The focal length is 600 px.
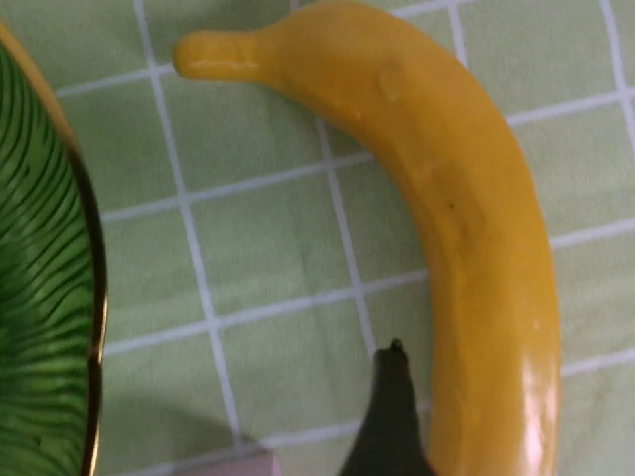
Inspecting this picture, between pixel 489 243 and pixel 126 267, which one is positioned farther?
pixel 126 267

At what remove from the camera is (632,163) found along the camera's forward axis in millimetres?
201

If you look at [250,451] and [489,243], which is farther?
[250,451]

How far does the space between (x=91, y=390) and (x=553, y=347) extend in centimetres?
12.6

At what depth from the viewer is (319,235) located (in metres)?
0.197

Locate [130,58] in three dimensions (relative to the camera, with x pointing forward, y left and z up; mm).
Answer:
(195, 61, 58)

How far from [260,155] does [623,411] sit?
5.74 inches

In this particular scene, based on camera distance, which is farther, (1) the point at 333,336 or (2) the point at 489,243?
(1) the point at 333,336

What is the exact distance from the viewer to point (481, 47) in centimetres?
19.9

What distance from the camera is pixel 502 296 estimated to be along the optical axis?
0.164 meters

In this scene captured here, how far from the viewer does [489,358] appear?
16.5 centimetres

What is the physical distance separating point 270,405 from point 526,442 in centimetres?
7.8

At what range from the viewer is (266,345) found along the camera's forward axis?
7.70 inches

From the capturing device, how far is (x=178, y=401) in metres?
0.195

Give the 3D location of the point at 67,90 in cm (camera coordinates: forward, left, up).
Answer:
(19.5, 8.2, 4.8)

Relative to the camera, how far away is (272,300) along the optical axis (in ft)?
0.642

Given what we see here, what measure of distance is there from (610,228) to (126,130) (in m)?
0.161

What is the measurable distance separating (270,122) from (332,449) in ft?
0.358

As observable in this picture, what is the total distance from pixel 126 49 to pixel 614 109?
160 millimetres

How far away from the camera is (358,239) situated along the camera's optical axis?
197 mm

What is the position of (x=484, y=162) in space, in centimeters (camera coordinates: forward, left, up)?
(16.6, -4.5, 2.0)
